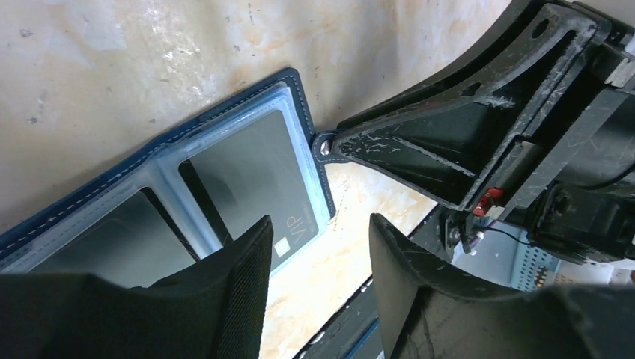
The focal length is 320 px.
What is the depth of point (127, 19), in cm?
11.2
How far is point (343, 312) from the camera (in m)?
0.283
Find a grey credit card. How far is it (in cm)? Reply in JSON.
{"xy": [243, 172], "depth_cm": 15.2}
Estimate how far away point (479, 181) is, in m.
0.163
